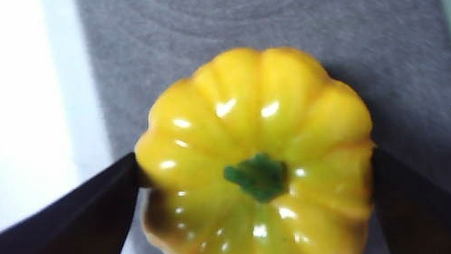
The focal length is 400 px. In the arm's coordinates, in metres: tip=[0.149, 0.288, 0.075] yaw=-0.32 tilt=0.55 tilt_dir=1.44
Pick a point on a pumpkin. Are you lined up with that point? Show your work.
Pumpkin: at (256, 114)
Spot straight below the gripper: (256, 165)
Offset right in the picture ≈ 0.002 m
Offset up in the picture ≈ 0.014 m
Picture right, in the arm's axes = (cos(yaw), sin(yaw)) = (cos(-0.32), sin(-0.32)) = (0.949, -0.315)
Picture up, in the arm's axes = (-sin(yaw), cos(yaw)) = (0.315, 0.949)
Move = offset right × picture right + offset up × picture up = 0.002 × (0.949, -0.315) + 0.014 × (0.315, 0.949) = (0.006, 0.013) m
Target = tip + move = (0.149, 0.288) + (0.006, 0.013) = (0.155, 0.301) m
Distance to move = √(0.006² + 0.013²) = 0.014 m
Lined up (within 0.02 m)? 0.014 < 0.02, so yes
